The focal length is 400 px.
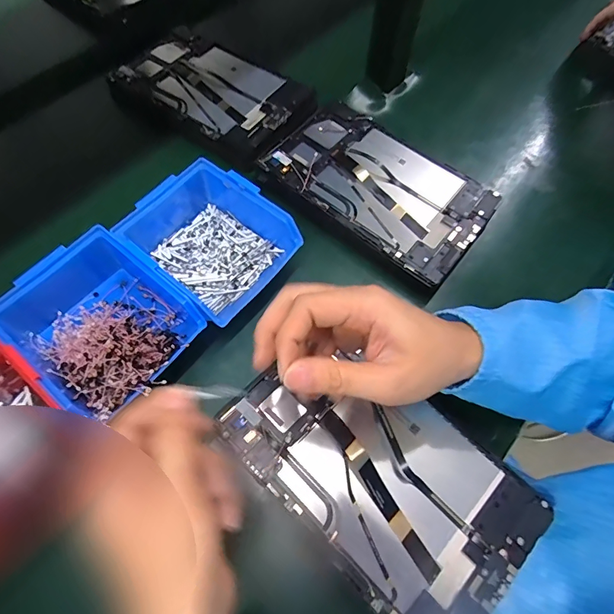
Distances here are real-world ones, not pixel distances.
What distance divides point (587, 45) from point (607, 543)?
613mm

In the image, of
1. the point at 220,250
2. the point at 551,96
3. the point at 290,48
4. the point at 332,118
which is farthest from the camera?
the point at 290,48

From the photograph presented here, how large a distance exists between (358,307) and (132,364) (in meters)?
0.208

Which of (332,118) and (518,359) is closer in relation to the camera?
(518,359)

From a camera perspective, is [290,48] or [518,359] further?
[290,48]

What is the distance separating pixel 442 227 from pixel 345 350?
0.253m

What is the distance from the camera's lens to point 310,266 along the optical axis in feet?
1.439

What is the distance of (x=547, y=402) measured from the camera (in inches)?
12.62

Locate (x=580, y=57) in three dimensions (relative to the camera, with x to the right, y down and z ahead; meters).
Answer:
(0.377, -0.345, 0.557)

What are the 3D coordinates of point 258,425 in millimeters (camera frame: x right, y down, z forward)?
(-41, 100, 339)

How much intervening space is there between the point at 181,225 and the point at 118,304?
0.365 ft

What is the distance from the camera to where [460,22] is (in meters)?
0.985

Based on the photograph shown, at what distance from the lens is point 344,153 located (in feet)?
1.542

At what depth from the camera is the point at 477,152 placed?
509mm

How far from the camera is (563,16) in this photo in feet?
2.591

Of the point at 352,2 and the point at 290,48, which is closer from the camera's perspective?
the point at 352,2

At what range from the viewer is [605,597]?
0.926 feet

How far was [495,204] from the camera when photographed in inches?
17.50

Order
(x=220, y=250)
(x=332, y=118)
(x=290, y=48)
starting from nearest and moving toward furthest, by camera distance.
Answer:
(x=220, y=250) → (x=332, y=118) → (x=290, y=48)

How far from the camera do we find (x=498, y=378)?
276 mm

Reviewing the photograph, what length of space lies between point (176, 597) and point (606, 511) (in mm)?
305

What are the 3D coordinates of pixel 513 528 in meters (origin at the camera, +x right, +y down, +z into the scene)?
(0.160, 0.172, 0.313)

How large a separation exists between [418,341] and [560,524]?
22.0cm
